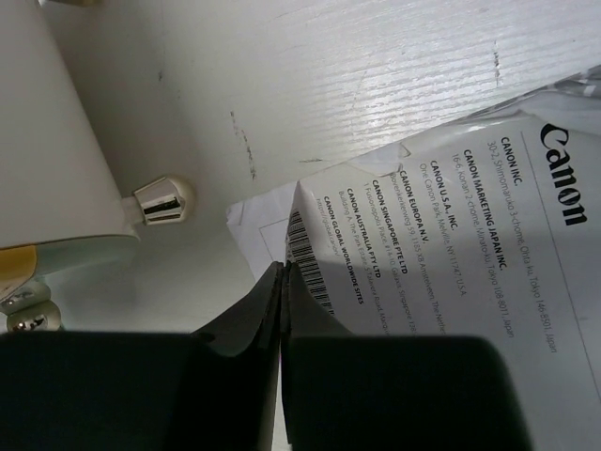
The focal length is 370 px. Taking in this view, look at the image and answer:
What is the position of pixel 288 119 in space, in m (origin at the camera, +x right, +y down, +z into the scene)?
(-0.005, -0.048, 0.159)

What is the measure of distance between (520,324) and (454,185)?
0.165ft

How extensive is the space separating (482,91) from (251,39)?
0.320ft

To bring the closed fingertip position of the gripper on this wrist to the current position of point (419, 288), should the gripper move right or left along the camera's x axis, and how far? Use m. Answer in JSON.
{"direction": "right", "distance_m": 0.049}

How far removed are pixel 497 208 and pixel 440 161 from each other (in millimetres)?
22

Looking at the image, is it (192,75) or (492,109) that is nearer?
(492,109)

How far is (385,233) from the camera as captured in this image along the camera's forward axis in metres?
0.133

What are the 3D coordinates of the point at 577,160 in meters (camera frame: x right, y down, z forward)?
(0.076, -0.019, 0.099)

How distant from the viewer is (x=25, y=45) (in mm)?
133

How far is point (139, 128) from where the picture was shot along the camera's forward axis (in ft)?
0.670

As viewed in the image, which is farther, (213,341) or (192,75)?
(192,75)

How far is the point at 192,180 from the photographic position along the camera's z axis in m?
0.194

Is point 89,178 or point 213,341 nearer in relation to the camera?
point 213,341

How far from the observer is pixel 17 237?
96 millimetres

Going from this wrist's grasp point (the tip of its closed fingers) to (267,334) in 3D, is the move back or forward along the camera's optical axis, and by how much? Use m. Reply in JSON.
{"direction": "back", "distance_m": 0.069}

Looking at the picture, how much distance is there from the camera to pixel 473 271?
0.121 meters

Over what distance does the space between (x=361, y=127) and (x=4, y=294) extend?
129 mm

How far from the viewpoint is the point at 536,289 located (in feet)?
0.372

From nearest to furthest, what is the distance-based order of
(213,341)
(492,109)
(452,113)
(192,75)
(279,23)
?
(213,341), (492,109), (452,113), (279,23), (192,75)

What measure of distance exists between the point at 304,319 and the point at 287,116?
3.95 inches

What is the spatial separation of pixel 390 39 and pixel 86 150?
121 mm

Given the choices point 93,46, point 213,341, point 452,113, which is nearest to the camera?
point 213,341

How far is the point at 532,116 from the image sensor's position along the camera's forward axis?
0.100 metres

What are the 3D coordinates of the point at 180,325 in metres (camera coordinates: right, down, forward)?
(-0.073, 0.058, 0.224)

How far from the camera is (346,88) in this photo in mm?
144

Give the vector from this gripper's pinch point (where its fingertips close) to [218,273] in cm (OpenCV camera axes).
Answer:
(-3.8, 0.7, 5.0)

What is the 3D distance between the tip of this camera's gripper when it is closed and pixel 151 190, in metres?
0.084
